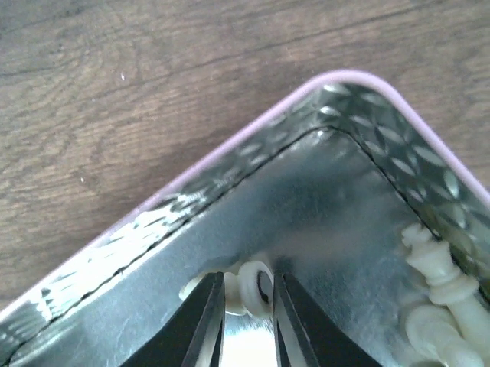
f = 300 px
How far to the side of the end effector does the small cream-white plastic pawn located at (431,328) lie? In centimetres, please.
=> right by 5.6 centimeters
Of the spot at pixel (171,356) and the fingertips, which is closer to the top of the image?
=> the fingertips
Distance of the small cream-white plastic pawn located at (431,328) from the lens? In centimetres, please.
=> about 9.0 centimeters
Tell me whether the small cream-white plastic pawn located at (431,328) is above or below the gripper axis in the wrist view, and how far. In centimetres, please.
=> down by 0.7 centimeters
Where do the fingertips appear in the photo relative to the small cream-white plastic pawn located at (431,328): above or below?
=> above
